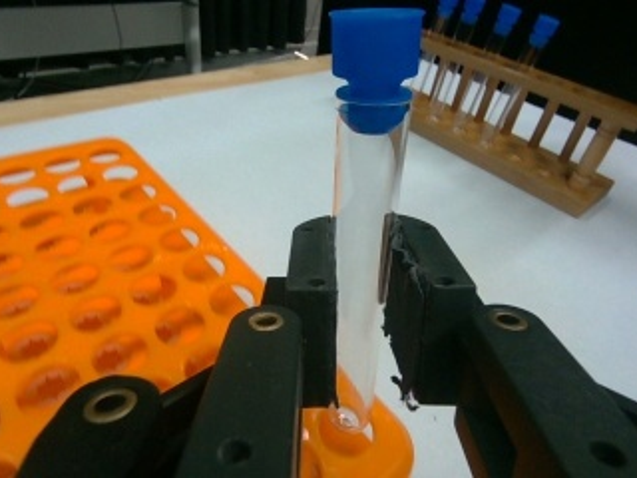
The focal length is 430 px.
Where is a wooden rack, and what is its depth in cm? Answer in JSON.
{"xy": [562, 180], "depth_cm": 36.9}
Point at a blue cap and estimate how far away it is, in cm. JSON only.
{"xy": [548, 24], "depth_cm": 33.4}
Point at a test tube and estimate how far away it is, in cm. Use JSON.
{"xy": [375, 32], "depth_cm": 6.7}
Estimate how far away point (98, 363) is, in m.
0.147
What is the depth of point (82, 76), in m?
1.927
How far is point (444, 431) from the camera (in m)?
0.194
